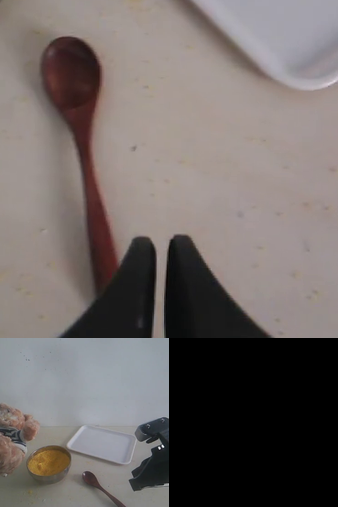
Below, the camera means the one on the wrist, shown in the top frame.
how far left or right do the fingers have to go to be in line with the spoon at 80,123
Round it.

5 cm left

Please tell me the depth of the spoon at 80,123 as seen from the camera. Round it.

About 29 cm

